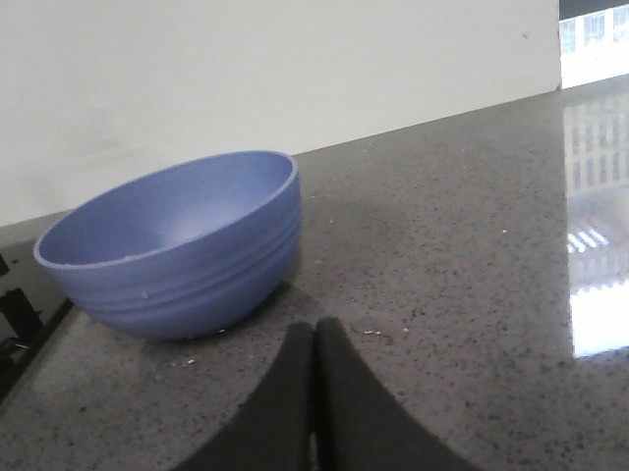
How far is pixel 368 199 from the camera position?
0.392 meters

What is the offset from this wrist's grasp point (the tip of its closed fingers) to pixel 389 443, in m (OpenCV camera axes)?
(0.009, -0.002, -0.051)

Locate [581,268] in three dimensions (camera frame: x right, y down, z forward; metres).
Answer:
(0.134, 0.022, 0.247)

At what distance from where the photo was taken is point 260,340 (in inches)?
10.12

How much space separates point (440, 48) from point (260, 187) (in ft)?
1.102

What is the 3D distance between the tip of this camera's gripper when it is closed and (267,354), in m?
0.135

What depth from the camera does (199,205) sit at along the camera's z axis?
354mm

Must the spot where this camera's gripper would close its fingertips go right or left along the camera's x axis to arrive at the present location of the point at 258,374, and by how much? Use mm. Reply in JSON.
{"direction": "left", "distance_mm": 29}

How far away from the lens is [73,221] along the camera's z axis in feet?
0.978

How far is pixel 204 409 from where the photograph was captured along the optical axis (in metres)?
0.222

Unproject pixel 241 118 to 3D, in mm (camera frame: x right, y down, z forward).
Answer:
(-90, -125, 562)

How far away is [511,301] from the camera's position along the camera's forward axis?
9.27 inches

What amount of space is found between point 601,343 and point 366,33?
433 millimetres

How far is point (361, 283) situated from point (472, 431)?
0.386 ft

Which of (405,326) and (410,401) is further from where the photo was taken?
(405,326)

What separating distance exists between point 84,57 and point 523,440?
543 millimetres

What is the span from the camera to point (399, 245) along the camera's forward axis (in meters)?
0.311

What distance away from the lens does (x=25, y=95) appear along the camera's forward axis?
0.532 metres

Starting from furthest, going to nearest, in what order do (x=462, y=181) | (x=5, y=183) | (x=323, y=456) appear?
(x=5, y=183), (x=462, y=181), (x=323, y=456)

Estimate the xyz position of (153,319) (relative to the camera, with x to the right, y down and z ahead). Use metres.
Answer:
(-0.078, 0.045, 0.230)

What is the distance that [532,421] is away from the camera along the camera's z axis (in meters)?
0.174

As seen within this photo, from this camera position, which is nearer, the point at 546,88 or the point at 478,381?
the point at 478,381

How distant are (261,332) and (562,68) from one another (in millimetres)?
513

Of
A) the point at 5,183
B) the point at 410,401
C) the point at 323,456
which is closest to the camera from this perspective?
the point at 323,456

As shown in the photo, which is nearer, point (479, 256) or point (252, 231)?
point (252, 231)

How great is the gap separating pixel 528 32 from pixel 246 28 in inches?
12.49

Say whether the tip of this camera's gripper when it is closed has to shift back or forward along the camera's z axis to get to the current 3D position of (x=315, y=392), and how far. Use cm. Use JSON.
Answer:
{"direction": "back", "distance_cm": 2.7}
